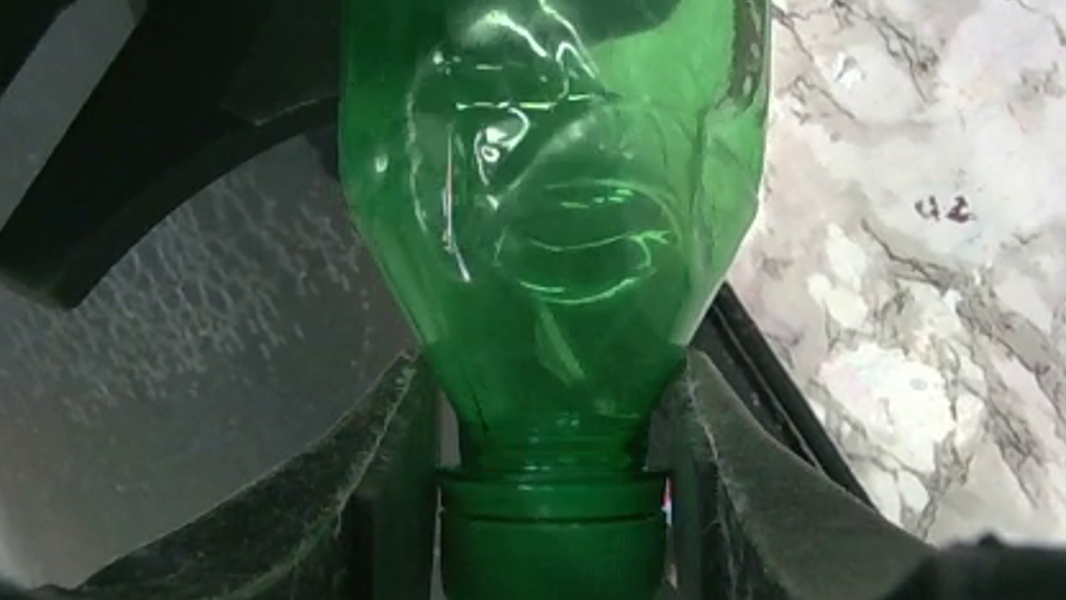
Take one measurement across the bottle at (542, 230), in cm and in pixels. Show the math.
True size ≈ 5.3 cm
Edge pixels: (362, 230), (744, 230)
Apparent size = 744 - 362 = 382 px
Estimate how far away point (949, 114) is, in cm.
37.6
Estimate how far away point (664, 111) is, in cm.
12.8
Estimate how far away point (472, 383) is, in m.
0.13
